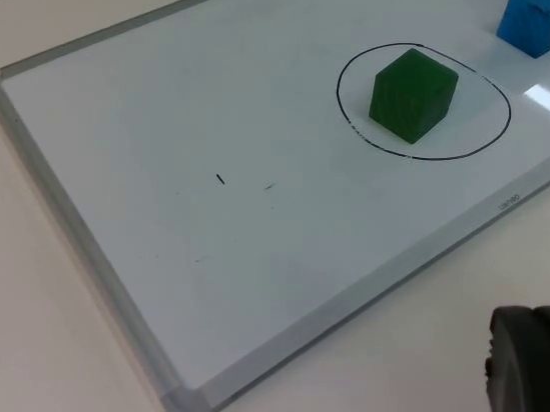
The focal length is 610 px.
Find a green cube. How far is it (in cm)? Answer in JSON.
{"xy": [413, 95], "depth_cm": 48.6}
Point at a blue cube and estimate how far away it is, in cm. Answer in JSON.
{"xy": [537, 15], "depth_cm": 56.7}
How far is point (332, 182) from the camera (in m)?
0.493
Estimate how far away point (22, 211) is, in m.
0.476
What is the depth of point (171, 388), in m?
0.385
